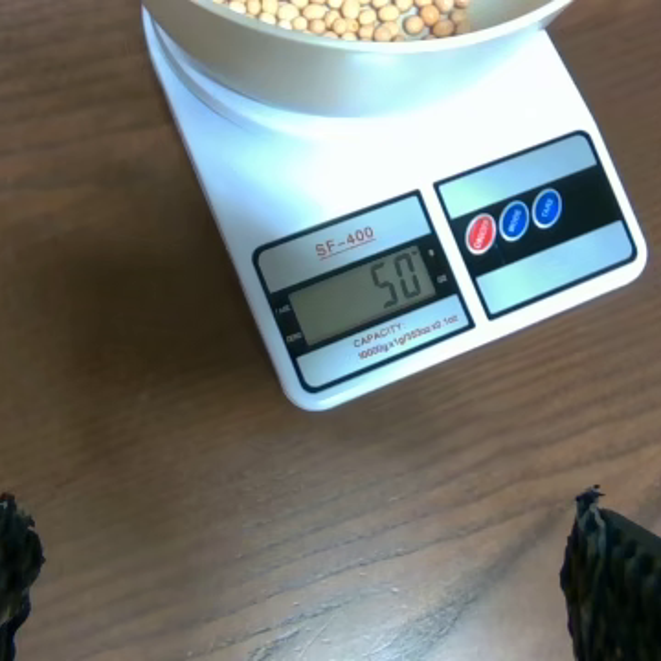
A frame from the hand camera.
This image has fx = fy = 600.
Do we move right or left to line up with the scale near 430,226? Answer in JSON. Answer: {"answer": "right"}
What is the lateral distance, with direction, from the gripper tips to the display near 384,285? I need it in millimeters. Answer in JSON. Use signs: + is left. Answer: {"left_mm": -29}
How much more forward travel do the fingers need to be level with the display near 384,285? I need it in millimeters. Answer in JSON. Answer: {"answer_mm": 131}
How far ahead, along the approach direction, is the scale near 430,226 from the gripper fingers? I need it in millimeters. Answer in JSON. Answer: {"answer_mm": 145}
